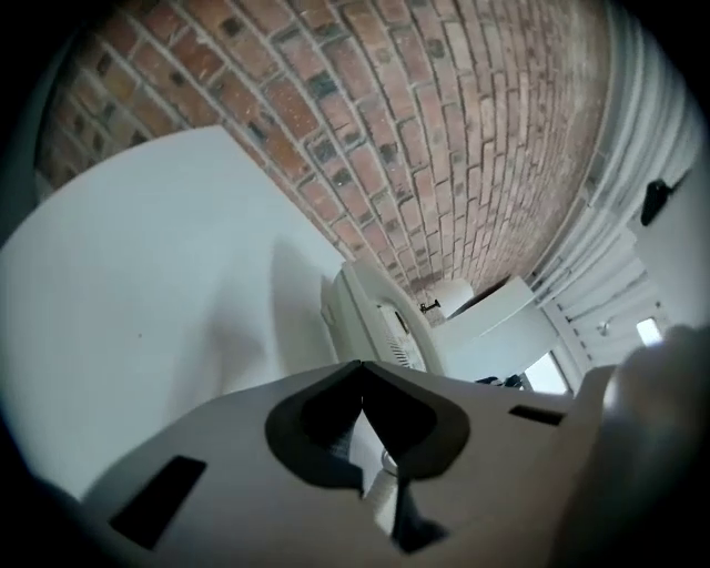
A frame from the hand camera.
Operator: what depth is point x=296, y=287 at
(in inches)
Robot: 8.5 inches
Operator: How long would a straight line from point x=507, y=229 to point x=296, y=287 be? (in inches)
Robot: 38.1 inches
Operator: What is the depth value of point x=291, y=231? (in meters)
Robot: 0.262 meters
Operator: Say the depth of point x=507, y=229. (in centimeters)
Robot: 64.1 centimeters
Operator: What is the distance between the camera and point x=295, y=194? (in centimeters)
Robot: 30.5 centimeters
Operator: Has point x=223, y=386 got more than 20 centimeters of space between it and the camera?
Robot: nope
